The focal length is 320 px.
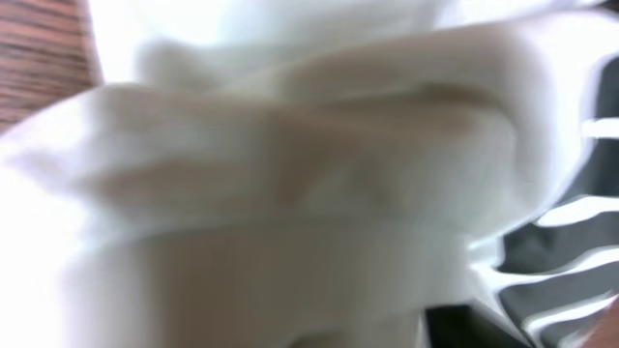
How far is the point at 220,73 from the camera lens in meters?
0.085

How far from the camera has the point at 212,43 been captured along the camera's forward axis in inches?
3.24

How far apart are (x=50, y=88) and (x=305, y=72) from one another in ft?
0.202

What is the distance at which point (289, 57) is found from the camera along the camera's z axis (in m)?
0.090

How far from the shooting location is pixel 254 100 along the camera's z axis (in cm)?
8.8

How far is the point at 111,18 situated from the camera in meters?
0.070

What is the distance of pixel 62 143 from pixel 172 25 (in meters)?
0.038

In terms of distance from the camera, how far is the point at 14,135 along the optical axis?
2.64 inches

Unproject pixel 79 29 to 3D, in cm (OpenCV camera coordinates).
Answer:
(-5.0, -3.2, 6.8)

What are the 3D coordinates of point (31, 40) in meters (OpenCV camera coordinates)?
(-0.058, -0.028, 0.065)

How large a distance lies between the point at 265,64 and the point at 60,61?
4.7 centimetres

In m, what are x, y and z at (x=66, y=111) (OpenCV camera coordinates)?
(-0.057, -0.015, 0.073)

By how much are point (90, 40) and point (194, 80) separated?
24mm

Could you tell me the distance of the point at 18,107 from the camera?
0.067 meters

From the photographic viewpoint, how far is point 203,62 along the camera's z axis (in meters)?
0.083

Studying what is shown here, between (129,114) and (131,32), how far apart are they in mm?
19

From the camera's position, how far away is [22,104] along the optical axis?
0.221 feet
